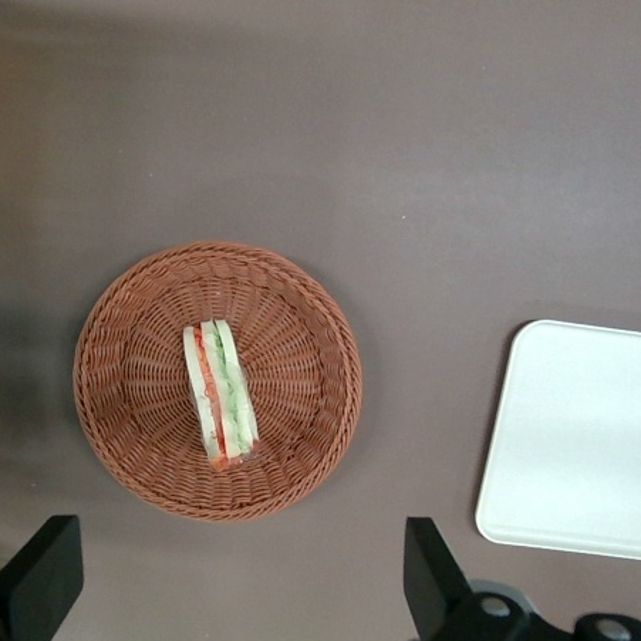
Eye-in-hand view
Q1. A tally swapped the sizes of the two items. Which item, the round reddish-brown basket at pixel (292, 333) or the sandwich, did it record as the small one?
A: the sandwich B: the round reddish-brown basket
A1. B

Q2. Shooting from very close at one fixed distance, which of the round reddish-brown basket at pixel (292, 333) or the sandwich would need more photos stitched together to cover all of it?
A: the sandwich B: the round reddish-brown basket
A2. B

